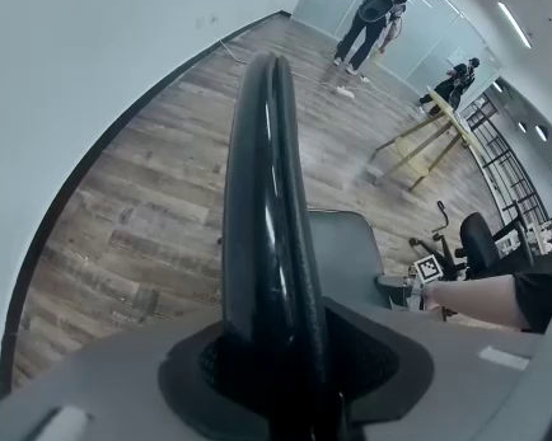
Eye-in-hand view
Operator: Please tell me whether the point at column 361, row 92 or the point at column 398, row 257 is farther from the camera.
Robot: The point at column 361, row 92.
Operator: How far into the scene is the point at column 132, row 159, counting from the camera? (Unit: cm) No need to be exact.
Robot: 82 cm.
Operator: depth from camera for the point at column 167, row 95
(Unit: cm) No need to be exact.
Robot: 104 cm.
